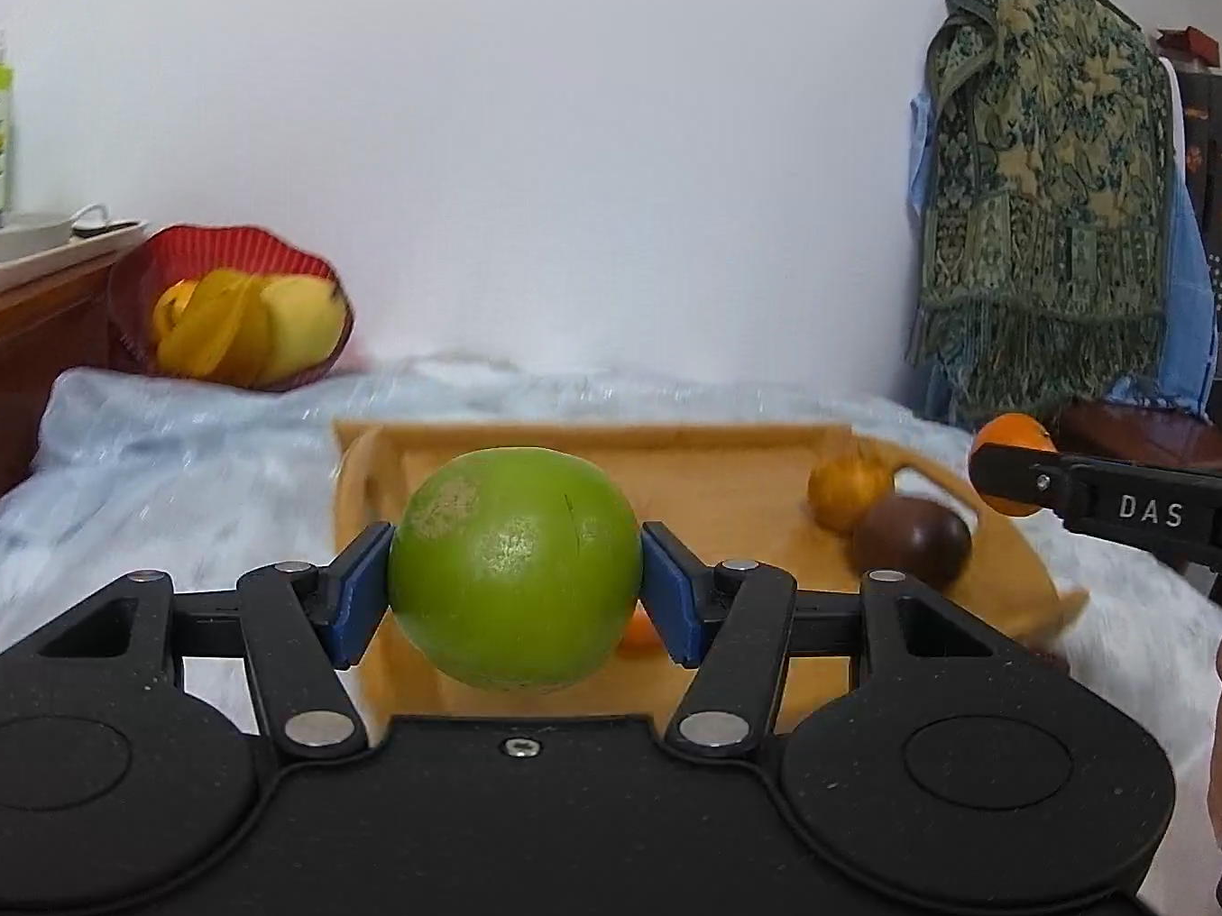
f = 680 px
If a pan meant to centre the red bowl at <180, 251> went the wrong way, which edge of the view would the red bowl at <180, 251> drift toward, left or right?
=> Left
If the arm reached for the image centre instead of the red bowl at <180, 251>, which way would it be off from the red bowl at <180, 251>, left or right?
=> Right
